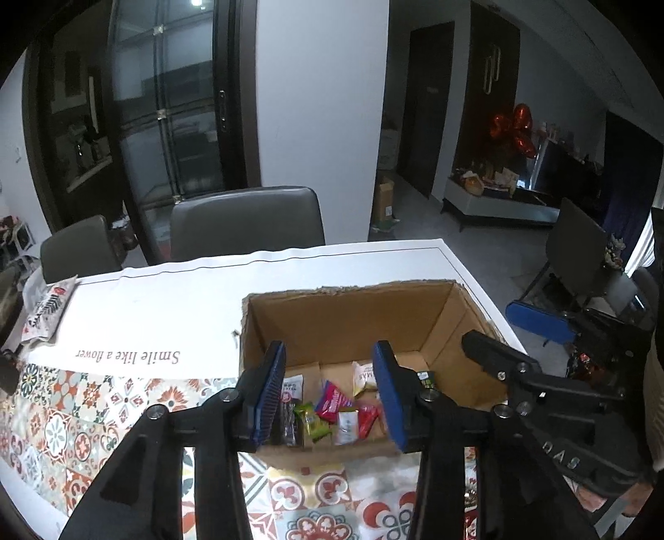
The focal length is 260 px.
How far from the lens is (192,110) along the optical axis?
35.44 inches

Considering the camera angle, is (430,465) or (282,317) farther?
(282,317)

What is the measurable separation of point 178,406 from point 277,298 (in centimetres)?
22.9

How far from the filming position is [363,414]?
0.277m

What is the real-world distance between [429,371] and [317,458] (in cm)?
20.9

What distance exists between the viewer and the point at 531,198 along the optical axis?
2.026 metres

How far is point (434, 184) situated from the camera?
241.6 cm

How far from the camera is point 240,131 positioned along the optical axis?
38.69 inches

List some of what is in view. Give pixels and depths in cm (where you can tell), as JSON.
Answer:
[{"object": "patterned tile-print cloth", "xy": [62, 415]}, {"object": "white table", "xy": [166, 299], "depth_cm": 42.7}]

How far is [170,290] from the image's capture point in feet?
1.454

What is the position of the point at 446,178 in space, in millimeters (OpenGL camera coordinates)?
(1158, 1027, -2183)

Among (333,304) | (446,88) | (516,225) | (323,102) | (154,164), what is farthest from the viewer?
(516,225)

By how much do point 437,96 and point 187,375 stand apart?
9.697ft

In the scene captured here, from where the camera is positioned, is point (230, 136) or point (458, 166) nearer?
point (230, 136)

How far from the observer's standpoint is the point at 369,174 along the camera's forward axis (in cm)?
123.6

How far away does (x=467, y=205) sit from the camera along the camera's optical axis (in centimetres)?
189.5

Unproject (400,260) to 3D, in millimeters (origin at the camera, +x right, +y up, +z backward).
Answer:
(155, 47, -536)

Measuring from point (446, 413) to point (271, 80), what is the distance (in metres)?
1.219
